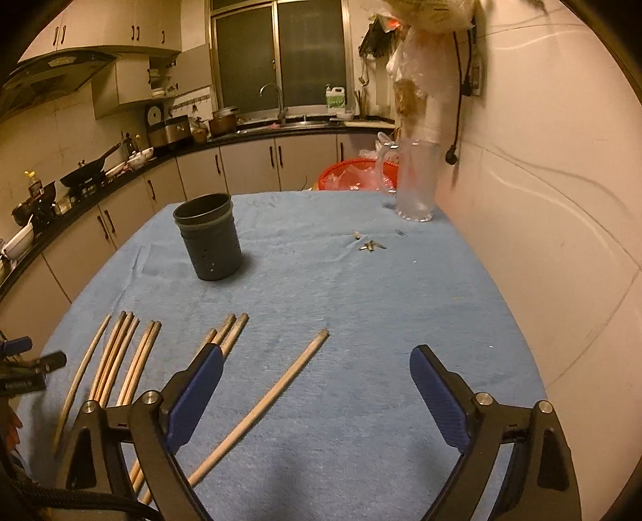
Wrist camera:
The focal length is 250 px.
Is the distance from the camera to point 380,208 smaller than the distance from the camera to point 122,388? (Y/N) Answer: N.
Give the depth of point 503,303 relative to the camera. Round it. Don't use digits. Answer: Ten inches.
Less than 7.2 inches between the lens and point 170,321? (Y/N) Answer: N.
